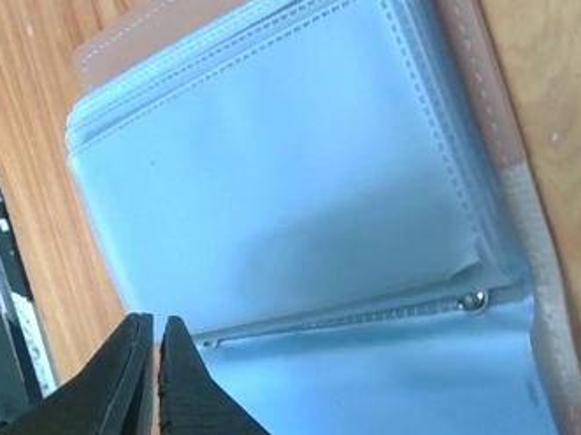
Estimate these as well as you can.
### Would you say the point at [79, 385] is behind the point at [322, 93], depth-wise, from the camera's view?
No.

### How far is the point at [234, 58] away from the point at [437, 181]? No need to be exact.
Close to 5 cm.

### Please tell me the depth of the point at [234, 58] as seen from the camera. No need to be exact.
That's 15 cm.

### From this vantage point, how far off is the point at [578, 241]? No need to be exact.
Around 14 cm.

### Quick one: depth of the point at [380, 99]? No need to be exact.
That's 13 cm.

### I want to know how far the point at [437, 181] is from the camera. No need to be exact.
Approximately 13 cm.

